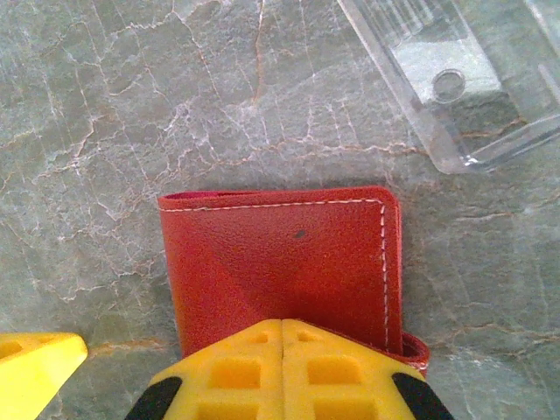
Operator question: how far should I jog the arm left/right and up/down to center on the card holder at [280, 263]? Use cm. Format: JSON Count right and up as positive.
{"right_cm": -0.1, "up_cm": 1.7}
